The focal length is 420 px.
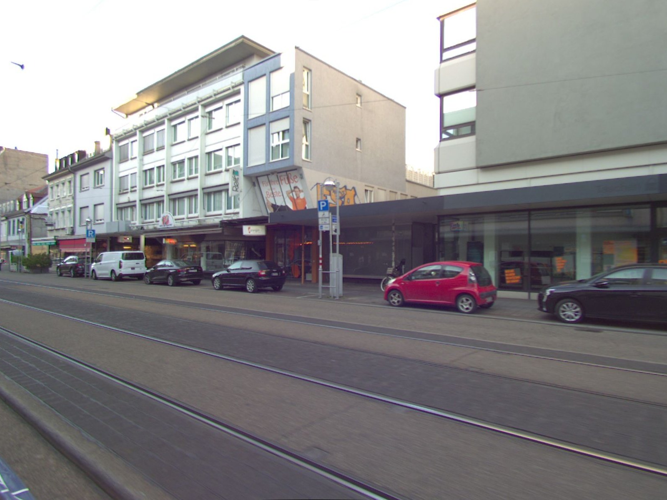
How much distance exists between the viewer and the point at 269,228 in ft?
84.8

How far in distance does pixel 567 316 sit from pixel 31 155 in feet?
284

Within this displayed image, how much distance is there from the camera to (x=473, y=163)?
16.4 m

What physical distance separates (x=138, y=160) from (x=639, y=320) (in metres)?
34.3

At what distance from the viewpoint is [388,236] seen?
21654mm

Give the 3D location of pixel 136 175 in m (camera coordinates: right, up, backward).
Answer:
(-16.26, 6.00, -33.62)

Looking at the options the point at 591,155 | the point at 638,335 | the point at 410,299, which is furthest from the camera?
the point at 591,155

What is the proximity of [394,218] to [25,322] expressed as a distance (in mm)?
13987

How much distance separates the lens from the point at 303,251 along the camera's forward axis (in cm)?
2485

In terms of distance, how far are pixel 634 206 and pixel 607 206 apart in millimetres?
1109

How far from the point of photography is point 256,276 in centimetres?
1788

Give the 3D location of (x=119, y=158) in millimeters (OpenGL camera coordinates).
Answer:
(-19360, 7990, -36677)

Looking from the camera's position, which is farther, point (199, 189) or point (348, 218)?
point (199, 189)

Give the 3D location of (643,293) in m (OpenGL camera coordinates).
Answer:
(6.88, -0.94, -9.54)

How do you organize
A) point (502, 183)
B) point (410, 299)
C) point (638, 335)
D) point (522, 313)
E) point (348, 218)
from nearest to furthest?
point (638, 335)
point (522, 313)
point (410, 299)
point (502, 183)
point (348, 218)

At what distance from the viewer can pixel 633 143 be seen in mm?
13087

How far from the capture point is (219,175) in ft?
88.9

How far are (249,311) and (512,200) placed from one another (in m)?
9.03

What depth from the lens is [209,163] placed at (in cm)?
2859

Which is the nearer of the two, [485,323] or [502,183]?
[485,323]

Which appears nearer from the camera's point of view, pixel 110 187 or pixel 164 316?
pixel 164 316

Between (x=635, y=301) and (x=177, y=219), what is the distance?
1099 inches

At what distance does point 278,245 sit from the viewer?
26.8 metres
